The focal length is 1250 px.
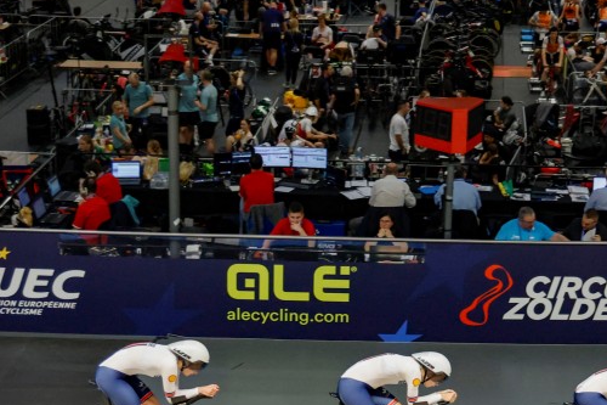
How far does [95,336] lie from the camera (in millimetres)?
13750

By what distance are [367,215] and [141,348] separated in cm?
615

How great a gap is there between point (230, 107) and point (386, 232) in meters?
7.76

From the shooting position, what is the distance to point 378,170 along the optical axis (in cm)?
1792

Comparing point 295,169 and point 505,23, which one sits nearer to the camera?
point 295,169

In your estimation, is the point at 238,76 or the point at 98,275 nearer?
the point at 98,275

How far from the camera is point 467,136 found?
612 inches

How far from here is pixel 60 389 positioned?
12.6m

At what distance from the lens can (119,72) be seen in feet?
77.6

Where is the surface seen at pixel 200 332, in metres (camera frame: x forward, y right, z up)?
(13.77, -1.13, -1.43)

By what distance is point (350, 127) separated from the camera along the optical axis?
2101 centimetres

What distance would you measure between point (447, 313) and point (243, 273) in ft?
7.42

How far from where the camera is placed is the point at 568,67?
2365 centimetres

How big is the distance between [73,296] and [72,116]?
9.07 meters

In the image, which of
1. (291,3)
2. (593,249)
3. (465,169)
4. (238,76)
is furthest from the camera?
(291,3)

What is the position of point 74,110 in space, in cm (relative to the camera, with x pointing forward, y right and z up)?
(2243, -412, 166)

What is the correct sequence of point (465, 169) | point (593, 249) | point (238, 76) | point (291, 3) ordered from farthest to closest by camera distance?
point (291, 3), point (238, 76), point (465, 169), point (593, 249)

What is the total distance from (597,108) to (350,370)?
38.9ft

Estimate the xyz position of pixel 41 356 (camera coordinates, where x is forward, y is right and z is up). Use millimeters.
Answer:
(13267, -2791, -1645)

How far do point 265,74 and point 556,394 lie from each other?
47.8ft

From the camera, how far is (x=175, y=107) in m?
14.0

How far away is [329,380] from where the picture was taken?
12927 millimetres
